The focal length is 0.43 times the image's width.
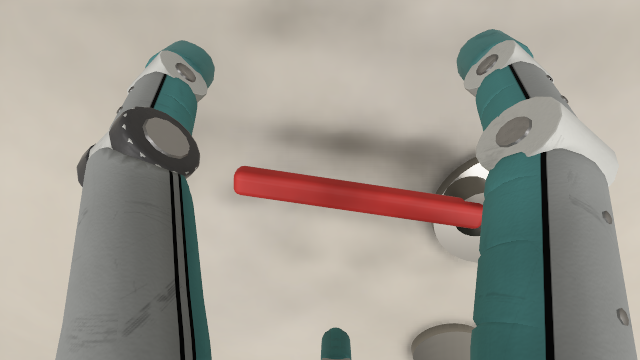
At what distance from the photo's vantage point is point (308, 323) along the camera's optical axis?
27.0cm

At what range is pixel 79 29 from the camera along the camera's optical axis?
15.9 centimetres

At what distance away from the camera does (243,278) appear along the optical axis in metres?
0.24

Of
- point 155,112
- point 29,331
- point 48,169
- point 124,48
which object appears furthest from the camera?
point 29,331

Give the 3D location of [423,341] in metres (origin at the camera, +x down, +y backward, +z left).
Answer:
(0.148, -0.263, -0.095)

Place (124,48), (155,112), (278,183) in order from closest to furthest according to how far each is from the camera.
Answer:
(155,112) < (278,183) < (124,48)

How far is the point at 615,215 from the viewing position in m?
0.20

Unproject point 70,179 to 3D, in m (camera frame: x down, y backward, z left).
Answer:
(0.000, -0.205, 0.178)

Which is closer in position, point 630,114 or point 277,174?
point 277,174

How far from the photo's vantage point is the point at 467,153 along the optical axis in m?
0.18

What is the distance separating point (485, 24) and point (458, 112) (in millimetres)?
47

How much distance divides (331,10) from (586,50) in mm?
138

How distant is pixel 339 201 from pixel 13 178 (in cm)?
23.9

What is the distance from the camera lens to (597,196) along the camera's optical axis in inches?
1.81

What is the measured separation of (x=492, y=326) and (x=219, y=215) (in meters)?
0.20

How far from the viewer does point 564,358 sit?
0.03 meters

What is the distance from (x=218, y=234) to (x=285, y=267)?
0.198 ft

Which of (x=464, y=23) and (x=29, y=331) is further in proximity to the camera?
(x=29, y=331)

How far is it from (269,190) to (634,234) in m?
0.26

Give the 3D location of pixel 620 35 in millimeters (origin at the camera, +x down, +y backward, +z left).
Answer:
(-75, -150, -157)

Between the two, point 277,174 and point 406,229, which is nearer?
point 277,174

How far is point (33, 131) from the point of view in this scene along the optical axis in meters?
0.19

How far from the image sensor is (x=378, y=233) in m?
0.22
